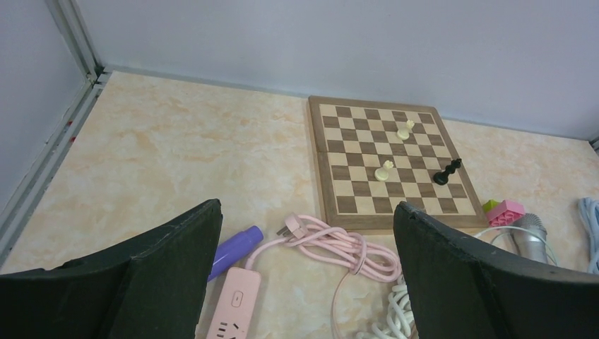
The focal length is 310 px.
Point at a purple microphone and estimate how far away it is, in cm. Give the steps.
Location: (238, 246)
Edges: (224, 242), (238, 260)
Size in the image = √((238 - 224)² + (260 - 242)²) = 23 px
Physical size ≈ 3.0 cm
Depth = focal length · physical size / size in the image = 310 · 3.0 / 23 = 40.4 cm
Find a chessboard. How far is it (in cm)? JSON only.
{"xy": [354, 125], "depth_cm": 59.2}
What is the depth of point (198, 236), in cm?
11.8
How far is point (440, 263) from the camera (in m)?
0.095
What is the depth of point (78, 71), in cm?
58.7
